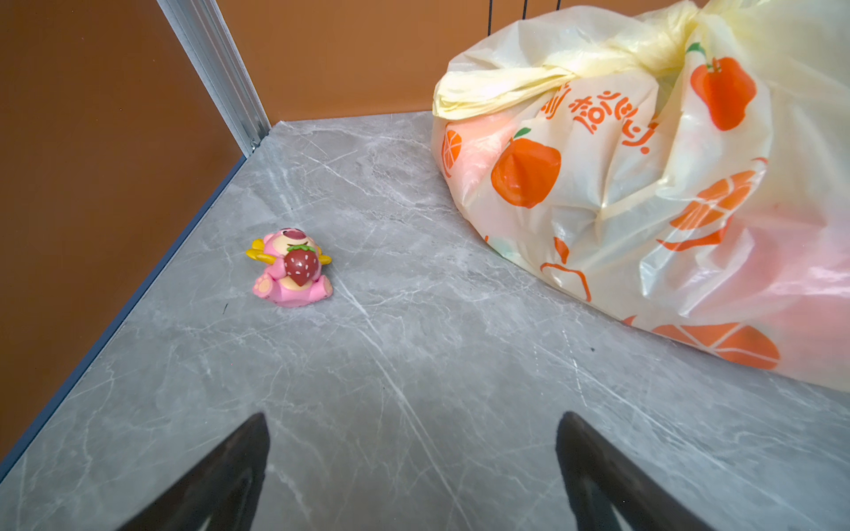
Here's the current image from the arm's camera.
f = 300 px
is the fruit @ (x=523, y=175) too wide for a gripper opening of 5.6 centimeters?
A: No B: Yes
A: No
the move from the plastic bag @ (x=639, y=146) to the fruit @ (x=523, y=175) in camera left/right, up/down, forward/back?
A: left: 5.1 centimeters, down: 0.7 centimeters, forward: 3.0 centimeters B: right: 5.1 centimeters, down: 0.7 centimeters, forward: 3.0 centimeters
A: left: 5.1 centimeters, down: 0.7 centimeters, forward: 3.0 centimeters
